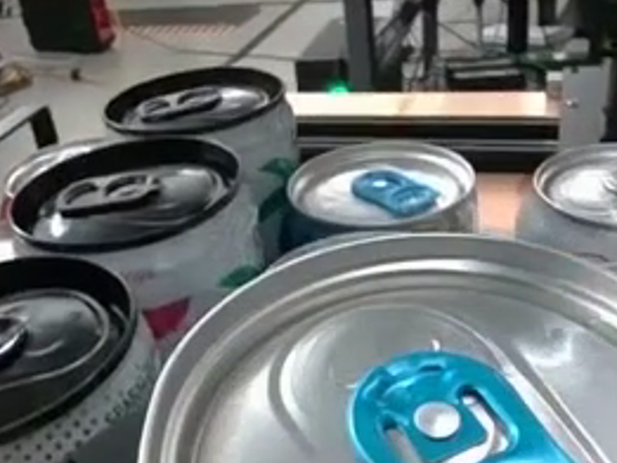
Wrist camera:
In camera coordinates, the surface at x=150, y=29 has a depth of 463.5 cm.
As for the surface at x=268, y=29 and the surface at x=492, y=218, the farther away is the surface at x=268, y=29.
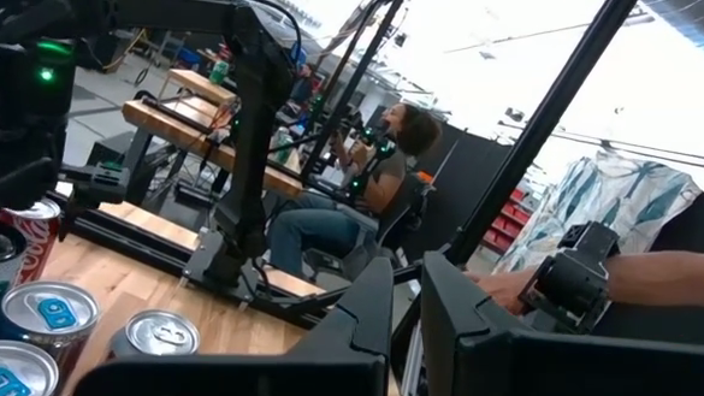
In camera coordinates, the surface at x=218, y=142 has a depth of 165.5 cm.
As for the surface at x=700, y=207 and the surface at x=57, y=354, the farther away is the surface at x=700, y=207.
